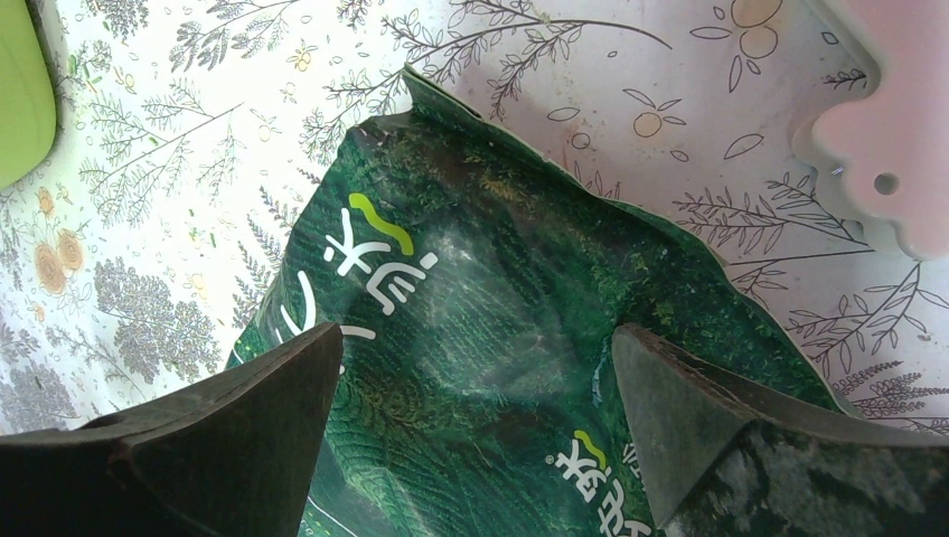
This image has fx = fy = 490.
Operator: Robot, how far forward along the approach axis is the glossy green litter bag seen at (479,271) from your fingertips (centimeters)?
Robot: 1 cm
